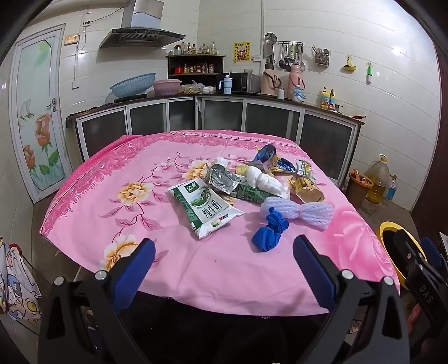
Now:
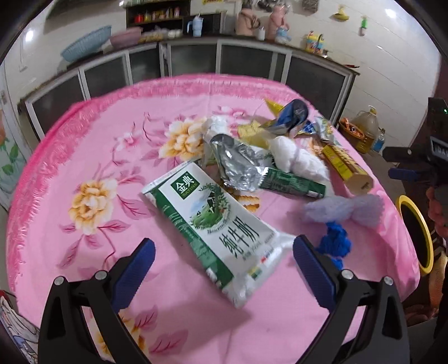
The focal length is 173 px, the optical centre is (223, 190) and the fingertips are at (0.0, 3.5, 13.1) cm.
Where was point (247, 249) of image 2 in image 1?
[214, 213]
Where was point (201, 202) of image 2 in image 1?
[198, 195]
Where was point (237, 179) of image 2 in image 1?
[218, 184]
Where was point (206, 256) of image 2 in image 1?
[192, 217]
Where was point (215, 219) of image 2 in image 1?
[202, 202]
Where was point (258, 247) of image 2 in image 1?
[219, 212]
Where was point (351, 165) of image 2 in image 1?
[305, 184]
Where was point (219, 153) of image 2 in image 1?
[213, 173]
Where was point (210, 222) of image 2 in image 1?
[199, 203]
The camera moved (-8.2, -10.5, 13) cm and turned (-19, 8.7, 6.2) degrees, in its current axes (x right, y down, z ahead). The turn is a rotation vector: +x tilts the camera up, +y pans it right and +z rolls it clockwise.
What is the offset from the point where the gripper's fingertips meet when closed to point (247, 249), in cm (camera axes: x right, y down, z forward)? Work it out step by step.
In image 1: (214, 213)
Lens distortion: small
Without the rotation = (214, 213) rotated by (19, -8.7, -6.2) degrees = (186, 157)
Parallax in y = 157 - 249 = -92 px
Pixels from centre = 157 - 190 = -33 px
Depth = (focal length * move down - pixels from centre * move ahead) / parallax = (173 * (-10.5) - (-33) * 13) / (-92) = (-1816.5 - (-429)) / (-92) = -1387.5 / (-92) = 15.1 cm
Right of the camera ≈ 2.2 cm
Down from the camera ≈ 5.4 cm
From the fingertips = (right, down, depth) - fingertips = (2.2, 5.4, 15.1) - (0.0, 3.5, 13.1) = (2.2, 1.9, 2.0) cm
If I closed now, would that point be between the fingertips? no
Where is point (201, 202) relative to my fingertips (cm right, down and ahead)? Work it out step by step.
In image 1: (198, 195)
Lens distortion: small
Without the rotation = (198, 195) rotated by (19, -8.7, -6.2) degrees = (166, 140)
Parallax in y = 140 - 202 = -62 px
Pixels from centre = 140 - 190 = -50 px
Depth = (focal length * move down - pixels from centre * move ahead) / parallax = (173 * (-10.5) - (-50) * 13) / (-62) = (-1816.5 - (-650)) / (-62) = -1166.5 / (-62) = 18.8 cm
Right of the camera = (x - centre x) * depth / focal length = (201 - 223) * 18.8 / 173 = -2.4 cm
Down from the camera = (y - centre y) * depth / focal length = (202 - 190) * 18.8 / 173 = 1.3 cm
From the fingertips = (right, down, depth) - fingertips = (-2.4, 1.3, 18.8) - (0.0, 3.5, 13.1) = (-2.4, -2.2, 5.7) cm
If I closed now, would that point be between the fingertips? no
